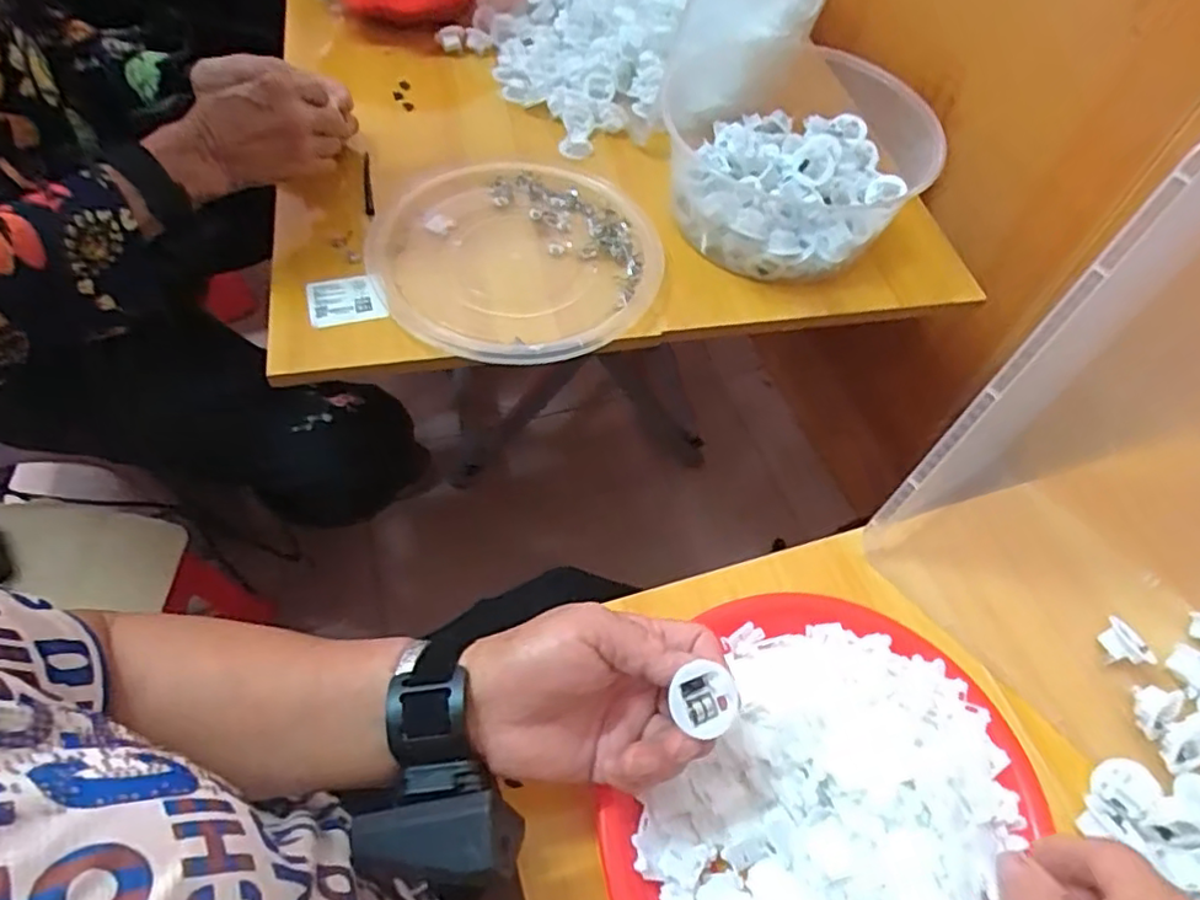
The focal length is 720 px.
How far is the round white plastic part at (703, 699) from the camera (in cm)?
33.1
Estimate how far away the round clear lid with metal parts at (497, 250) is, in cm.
60.0
